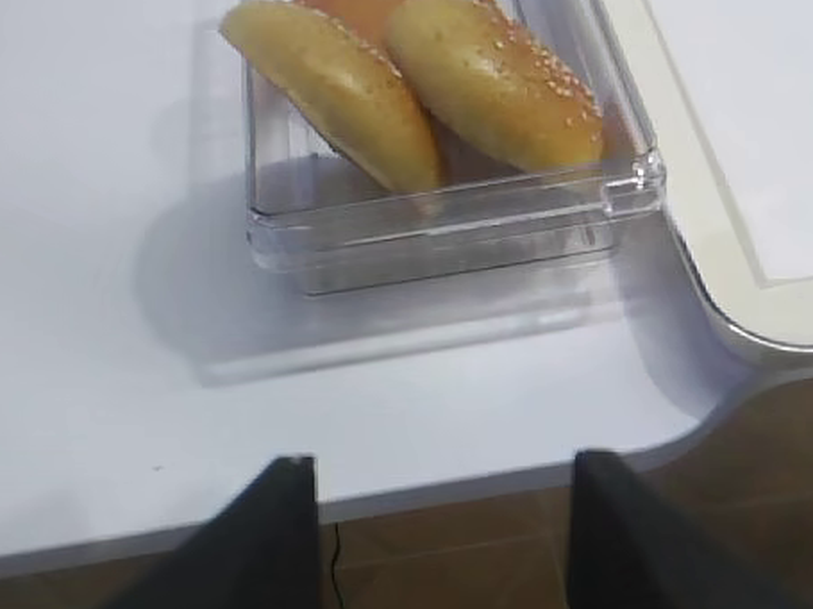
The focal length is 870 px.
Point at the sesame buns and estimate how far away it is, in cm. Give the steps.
Location: (483, 75)
Opposite edges: (403, 1), (584, 169)
Apparent size = sqrt((584 - 403)^2 + (169 - 1)^2) = 247 px
Actual size ≈ 8.2 cm
Distance = focal length * actual size / apparent size = 870 * 8.2 / 247 = 28.9 cm
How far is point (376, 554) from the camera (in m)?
1.115
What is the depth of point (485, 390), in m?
0.309
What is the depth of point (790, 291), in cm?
31.4
